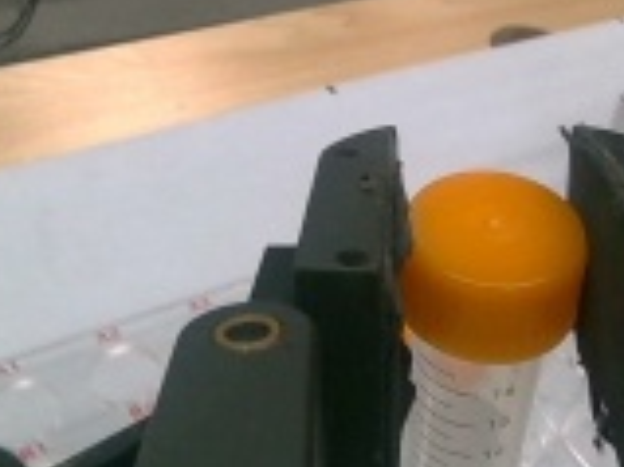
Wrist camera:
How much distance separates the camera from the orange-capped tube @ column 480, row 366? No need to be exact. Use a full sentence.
Measured from the camera, the orange-capped tube @ column 480, row 366 is 4 inches away.
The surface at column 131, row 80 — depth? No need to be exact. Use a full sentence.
In this image, the depth of the surface at column 131, row 80 is roughly 18 inches.
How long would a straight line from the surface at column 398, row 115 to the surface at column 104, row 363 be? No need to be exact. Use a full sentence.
In the real scene, the surface at column 398, row 115 and the surface at column 104, row 363 are separated by 9 inches, point to point.
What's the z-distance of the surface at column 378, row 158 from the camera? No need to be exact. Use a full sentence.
In camera coordinates, the surface at column 378, row 158 has a depth of 4 inches.
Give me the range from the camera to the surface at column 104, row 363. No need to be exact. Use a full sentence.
The surface at column 104, row 363 appears at a camera distance of 8 inches.
